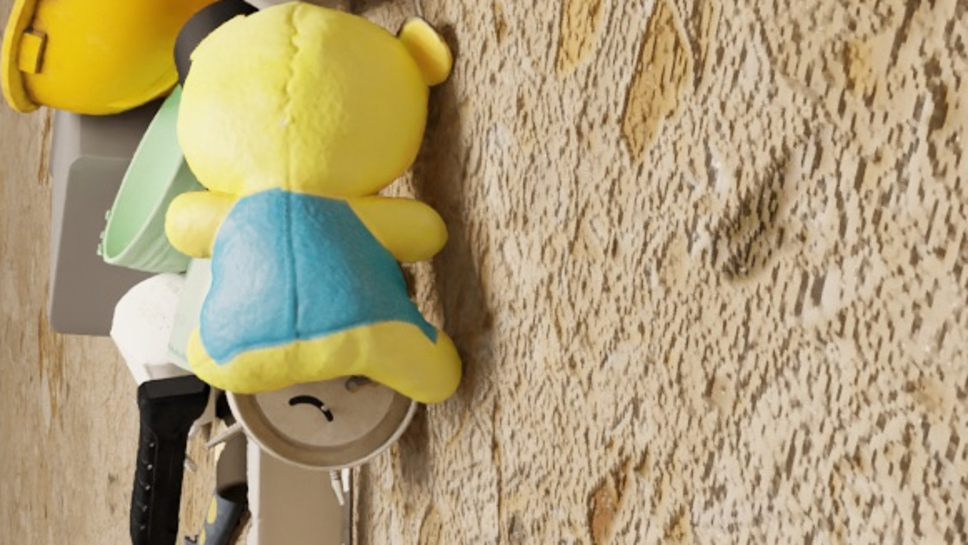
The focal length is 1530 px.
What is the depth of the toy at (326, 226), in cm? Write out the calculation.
Opposite edges: (311, 4), (311, 383)
Physical size ≈ 19.2 cm
Apparent size = 383 - 4 = 379 px
Depth = focal length × physical size / apparent size = 1530 × 19.2 / 379 = 77.5 cm
